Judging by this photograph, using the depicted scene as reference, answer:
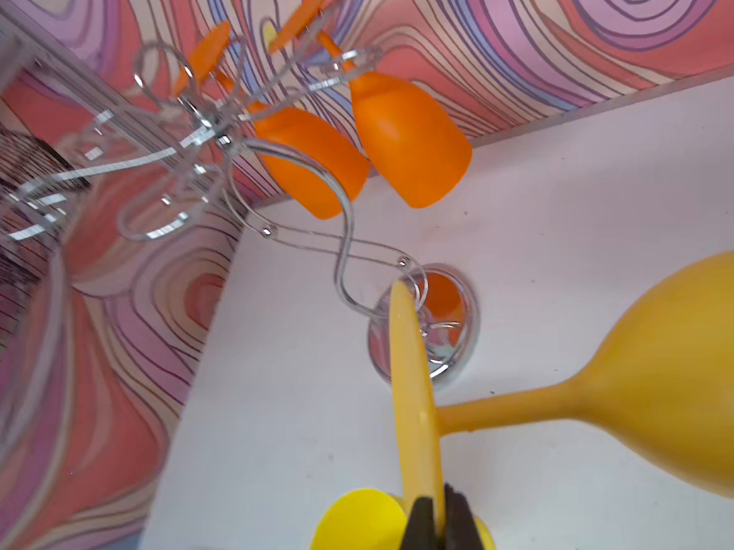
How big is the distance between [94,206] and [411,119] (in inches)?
22.82

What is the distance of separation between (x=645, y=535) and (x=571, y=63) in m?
0.501

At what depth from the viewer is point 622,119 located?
49.2 centimetres

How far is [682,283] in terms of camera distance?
0.116 m

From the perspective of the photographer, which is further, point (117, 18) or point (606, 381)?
point (117, 18)

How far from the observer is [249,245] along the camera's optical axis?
82.9cm

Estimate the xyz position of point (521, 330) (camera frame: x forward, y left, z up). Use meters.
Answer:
(0.449, -0.173, -0.059)

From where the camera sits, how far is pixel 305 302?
0.670 metres

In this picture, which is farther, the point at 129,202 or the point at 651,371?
the point at 129,202

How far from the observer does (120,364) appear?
72.2 cm

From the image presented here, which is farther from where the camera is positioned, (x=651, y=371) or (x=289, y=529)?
(x=289, y=529)

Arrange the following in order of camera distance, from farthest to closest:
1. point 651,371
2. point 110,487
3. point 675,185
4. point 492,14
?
point 110,487
point 492,14
point 675,185
point 651,371

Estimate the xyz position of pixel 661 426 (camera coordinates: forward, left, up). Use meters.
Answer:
(0.104, -0.080, -0.039)

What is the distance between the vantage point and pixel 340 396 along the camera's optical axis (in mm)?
551

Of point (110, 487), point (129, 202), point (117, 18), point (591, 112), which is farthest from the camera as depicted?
point (129, 202)

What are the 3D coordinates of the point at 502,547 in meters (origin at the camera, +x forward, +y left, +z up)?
(0.370, -0.125, -0.234)

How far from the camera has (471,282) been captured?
51.4 centimetres

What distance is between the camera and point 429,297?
518mm

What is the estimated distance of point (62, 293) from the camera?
0.675 metres

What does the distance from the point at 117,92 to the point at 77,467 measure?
0.528 metres

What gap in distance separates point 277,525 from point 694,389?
52.6cm

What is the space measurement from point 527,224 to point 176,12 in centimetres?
52.4

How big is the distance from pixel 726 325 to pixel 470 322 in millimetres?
378
